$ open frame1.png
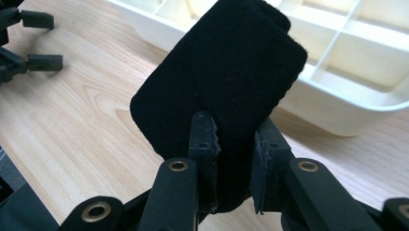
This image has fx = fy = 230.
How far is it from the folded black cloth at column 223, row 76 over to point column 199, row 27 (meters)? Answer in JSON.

{"result_m": 0.023}

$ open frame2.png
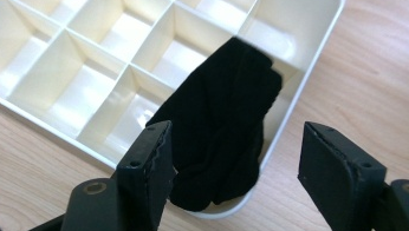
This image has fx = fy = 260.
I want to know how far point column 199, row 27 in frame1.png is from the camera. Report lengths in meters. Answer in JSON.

{"result_m": 0.097}

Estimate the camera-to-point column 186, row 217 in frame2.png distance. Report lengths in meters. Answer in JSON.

{"result_m": 0.213}

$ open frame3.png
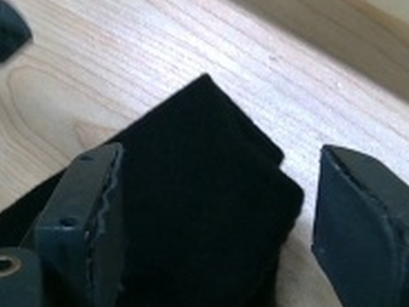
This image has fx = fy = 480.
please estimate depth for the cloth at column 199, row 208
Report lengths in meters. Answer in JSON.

{"result_m": 0.151}

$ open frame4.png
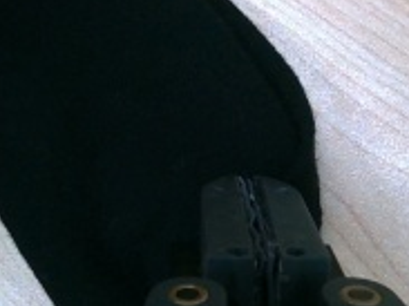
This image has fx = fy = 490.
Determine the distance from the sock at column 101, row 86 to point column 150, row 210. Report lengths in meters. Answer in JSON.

{"result_m": 0.038}

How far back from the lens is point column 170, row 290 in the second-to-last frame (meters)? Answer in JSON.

{"result_m": 0.146}

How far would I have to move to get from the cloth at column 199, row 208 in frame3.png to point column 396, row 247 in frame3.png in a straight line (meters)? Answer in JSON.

{"result_m": 0.085}

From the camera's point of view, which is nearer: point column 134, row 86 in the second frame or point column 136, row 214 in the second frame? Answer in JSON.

{"result": "point column 136, row 214 in the second frame"}

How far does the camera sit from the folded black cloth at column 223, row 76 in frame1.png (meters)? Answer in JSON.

{"result_m": 0.094}

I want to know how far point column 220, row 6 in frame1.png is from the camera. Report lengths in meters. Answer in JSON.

{"result_m": 0.093}

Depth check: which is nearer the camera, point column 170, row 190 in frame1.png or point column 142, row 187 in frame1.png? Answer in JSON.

{"result": "point column 170, row 190 in frame1.png"}

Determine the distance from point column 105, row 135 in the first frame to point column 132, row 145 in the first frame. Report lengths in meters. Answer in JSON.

{"result_m": 0.041}

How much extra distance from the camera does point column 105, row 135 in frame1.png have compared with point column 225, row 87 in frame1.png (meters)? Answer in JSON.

{"result_m": 0.174}

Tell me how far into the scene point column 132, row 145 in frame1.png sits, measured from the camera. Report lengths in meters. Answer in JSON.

{"result_m": 0.252}

